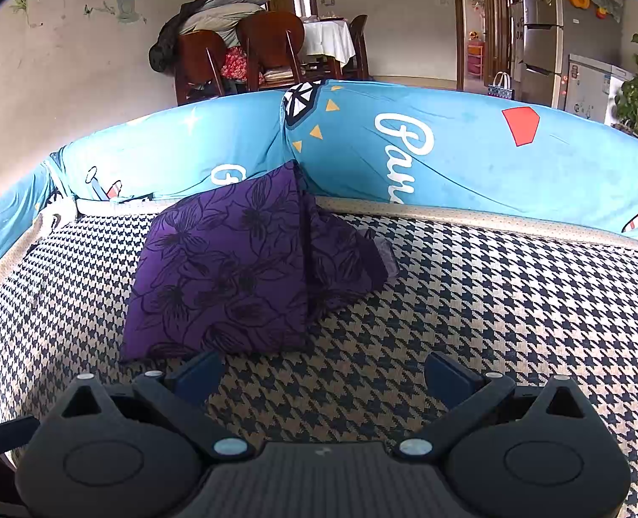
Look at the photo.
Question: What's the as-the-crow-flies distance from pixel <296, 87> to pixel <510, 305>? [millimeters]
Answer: About 430 mm

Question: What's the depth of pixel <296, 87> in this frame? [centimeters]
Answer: About 44.5 cm

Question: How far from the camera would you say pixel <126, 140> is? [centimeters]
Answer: About 54.8 cm

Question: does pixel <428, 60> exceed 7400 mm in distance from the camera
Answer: No

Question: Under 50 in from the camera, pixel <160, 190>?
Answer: Yes

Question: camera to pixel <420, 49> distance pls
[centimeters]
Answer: About 311.6 cm

